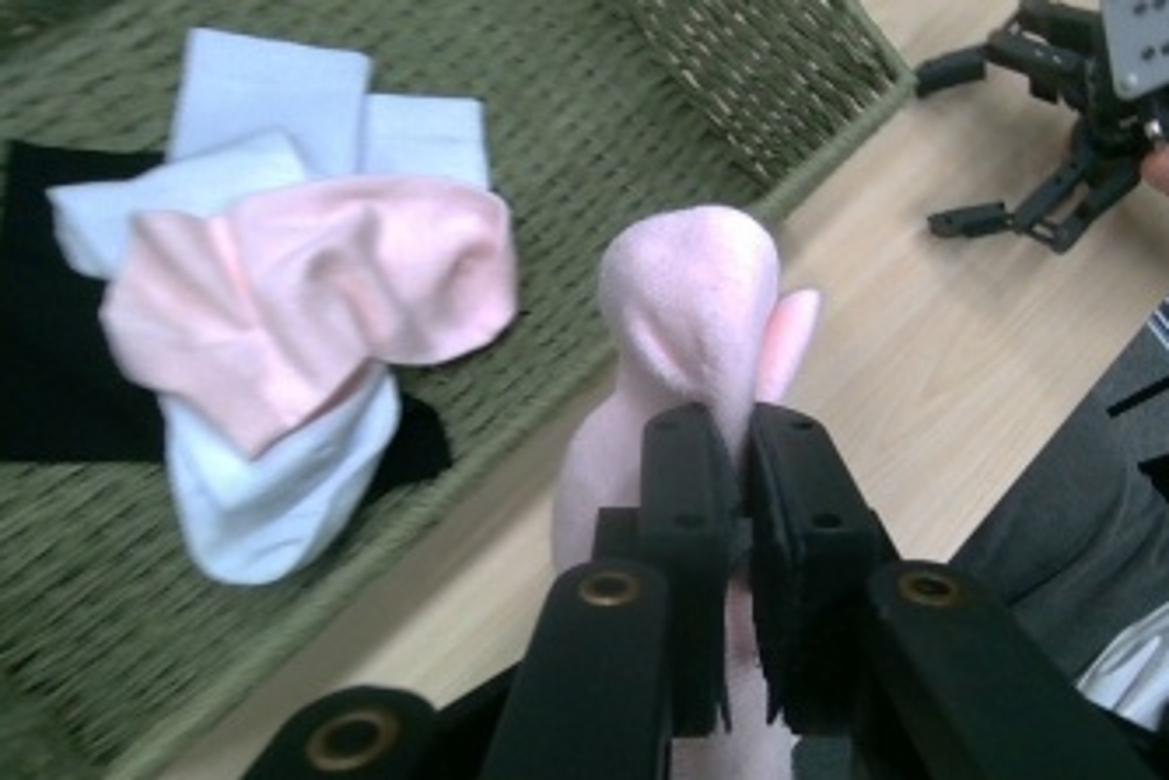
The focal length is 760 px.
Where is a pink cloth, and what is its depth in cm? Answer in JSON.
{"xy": [348, 271], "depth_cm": 28.4}
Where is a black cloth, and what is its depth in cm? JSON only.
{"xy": [22, 393], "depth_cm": 27.0}
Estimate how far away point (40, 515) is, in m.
0.275
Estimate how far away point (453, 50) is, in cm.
34.8
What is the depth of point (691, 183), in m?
0.376
